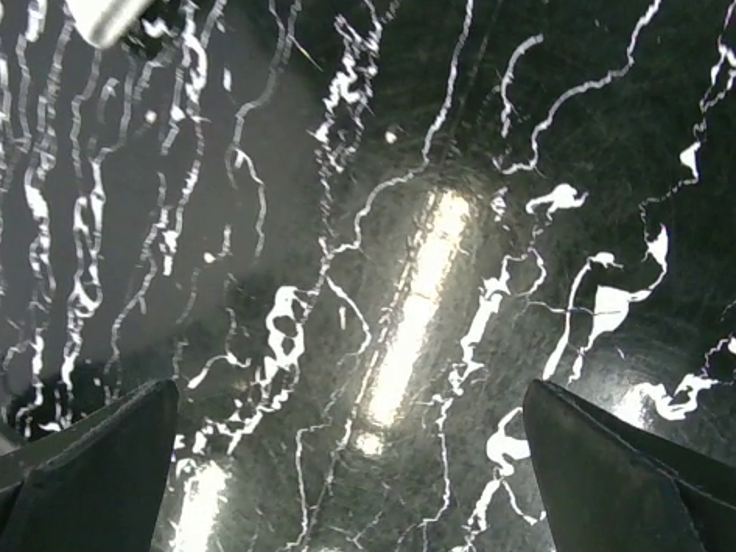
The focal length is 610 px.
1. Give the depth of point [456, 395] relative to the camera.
~276 millimetres
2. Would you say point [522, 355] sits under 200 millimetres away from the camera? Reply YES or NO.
NO
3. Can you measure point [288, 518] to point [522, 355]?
~163 millimetres
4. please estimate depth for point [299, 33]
~303 millimetres
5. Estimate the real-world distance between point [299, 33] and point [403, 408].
~189 millimetres
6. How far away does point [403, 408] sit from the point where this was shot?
~290 millimetres
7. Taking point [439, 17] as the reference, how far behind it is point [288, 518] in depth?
~59 millimetres
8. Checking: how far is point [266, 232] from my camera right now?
~321 millimetres
